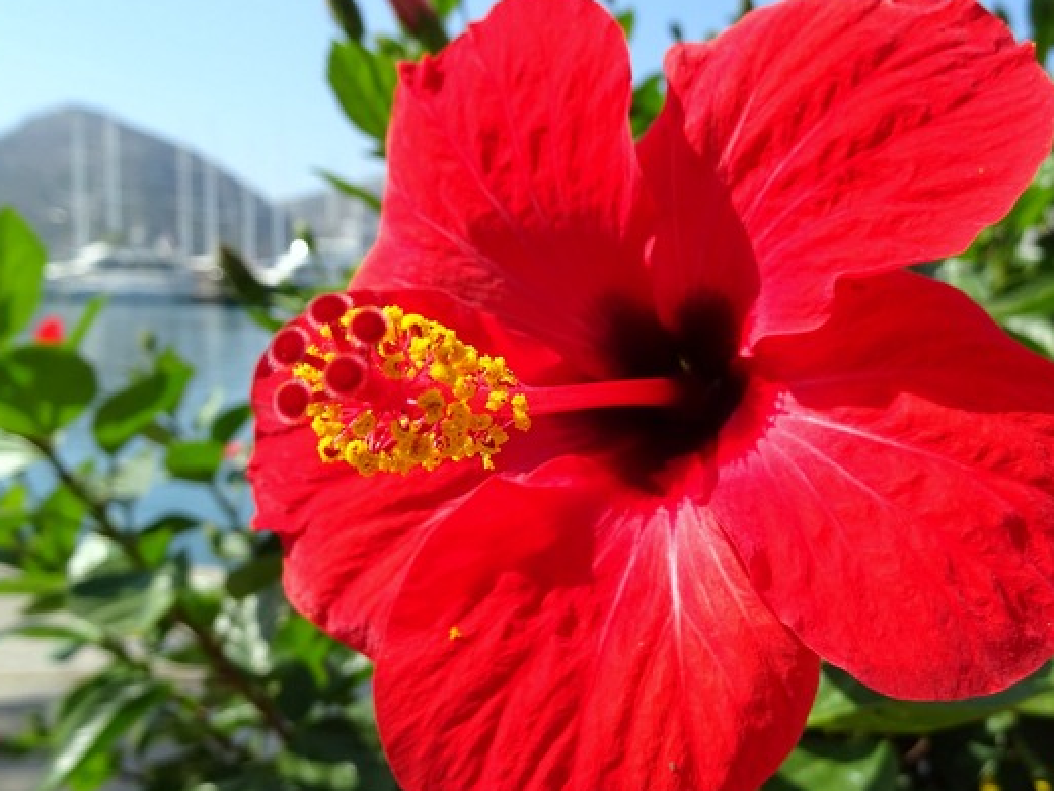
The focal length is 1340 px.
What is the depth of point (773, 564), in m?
0.188
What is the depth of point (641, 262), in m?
0.225
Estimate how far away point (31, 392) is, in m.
0.343
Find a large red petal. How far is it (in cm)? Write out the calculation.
Position in the image: (586, 680)
Edges: (384, 660), (809, 704)
Span in pixels = √((809 - 384)² + (704 - 660)²) = 427 px
Actual span ≈ 6.1 cm
Depth = focal length × actual span / span in pixels = 1340 × 6.1 / 427 = 19.1 cm
